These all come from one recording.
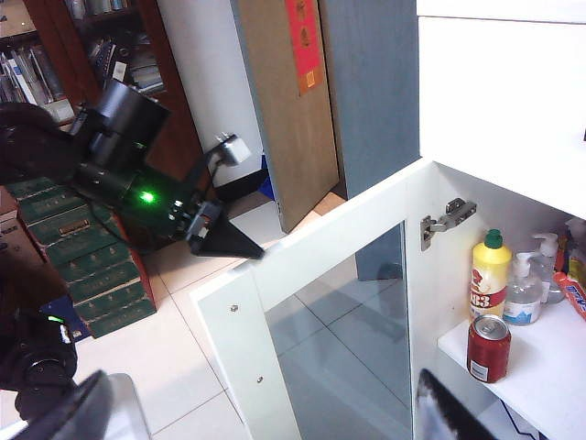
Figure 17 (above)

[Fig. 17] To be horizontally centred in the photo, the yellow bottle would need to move left.
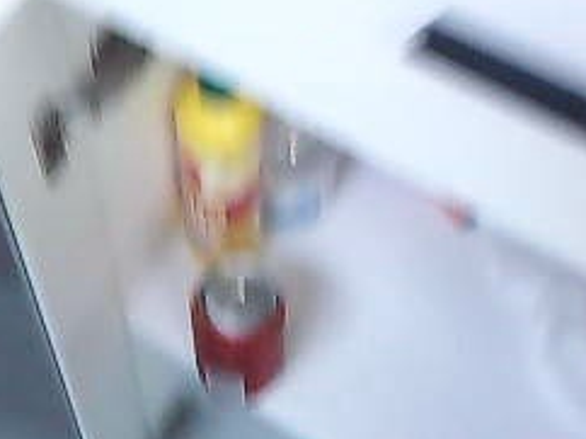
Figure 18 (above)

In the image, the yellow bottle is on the left.
